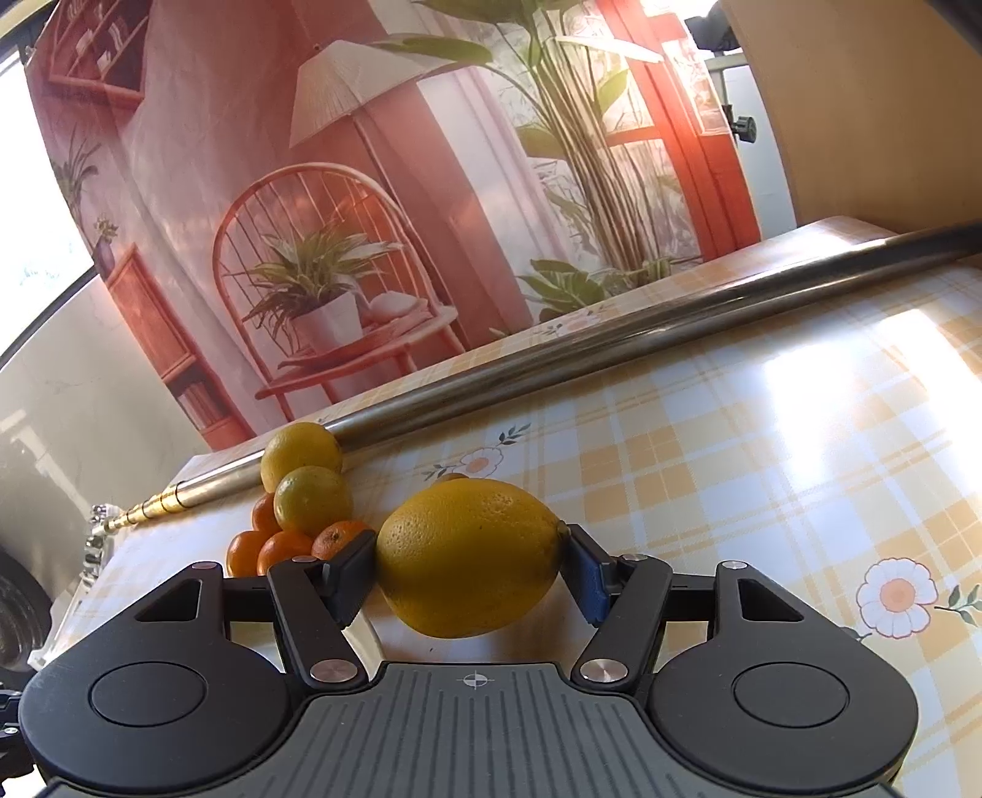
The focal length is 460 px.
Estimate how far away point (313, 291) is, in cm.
73.0
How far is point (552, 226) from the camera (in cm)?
60.7
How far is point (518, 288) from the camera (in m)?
0.678
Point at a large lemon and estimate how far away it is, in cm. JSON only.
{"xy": [469, 552], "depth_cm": 11.7}
